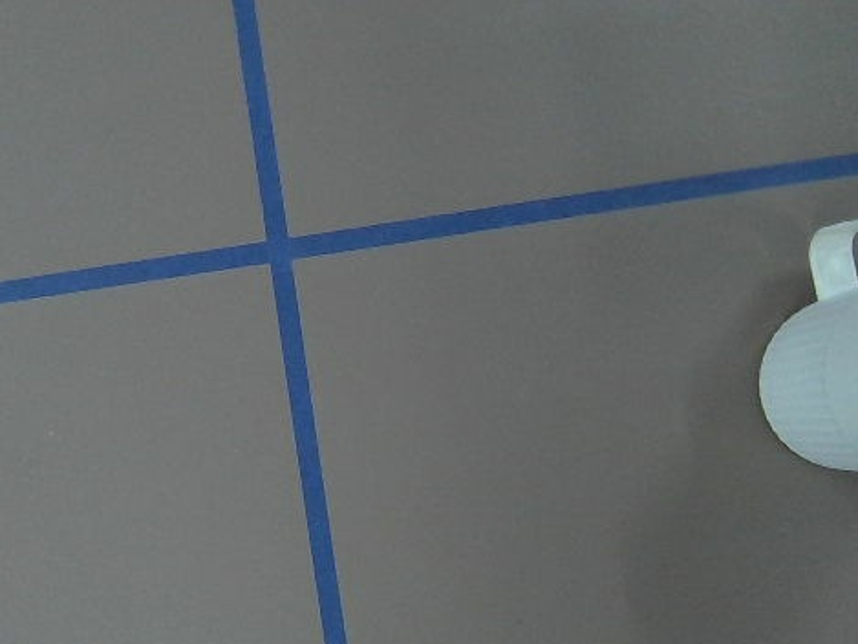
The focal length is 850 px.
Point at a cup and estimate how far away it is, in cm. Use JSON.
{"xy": [825, 377], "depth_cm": 32.8}
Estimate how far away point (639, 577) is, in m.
0.386
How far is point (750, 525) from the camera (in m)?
0.385
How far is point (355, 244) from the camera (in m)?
0.389
